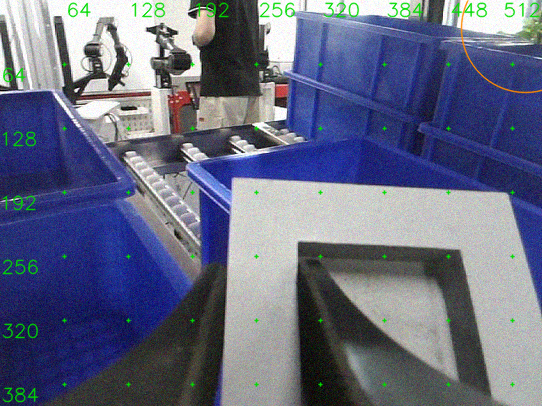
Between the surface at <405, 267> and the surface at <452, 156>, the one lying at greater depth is the surface at <452, 156>.
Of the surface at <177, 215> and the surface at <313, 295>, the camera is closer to the surface at <313, 295>.
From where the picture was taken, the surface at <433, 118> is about 815 mm away.
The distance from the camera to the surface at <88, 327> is 514 mm.
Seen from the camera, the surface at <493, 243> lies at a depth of 130 mm.
